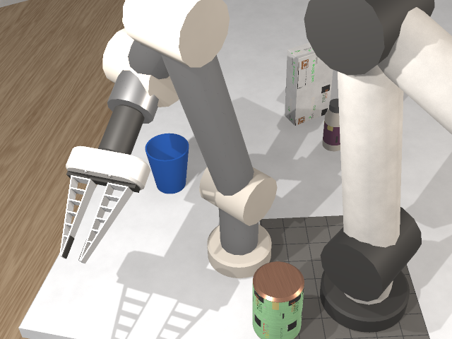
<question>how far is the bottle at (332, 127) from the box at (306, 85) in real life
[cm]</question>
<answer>About 11 centimetres.</answer>
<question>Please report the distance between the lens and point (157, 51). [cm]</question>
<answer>About 76 centimetres.</answer>
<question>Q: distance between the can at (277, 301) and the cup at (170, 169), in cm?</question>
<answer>About 37 centimetres.</answer>
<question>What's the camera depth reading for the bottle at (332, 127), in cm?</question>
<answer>About 128 centimetres.</answer>
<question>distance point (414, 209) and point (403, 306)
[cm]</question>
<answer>About 25 centimetres.</answer>
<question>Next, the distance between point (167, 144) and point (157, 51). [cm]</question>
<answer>About 49 centimetres.</answer>
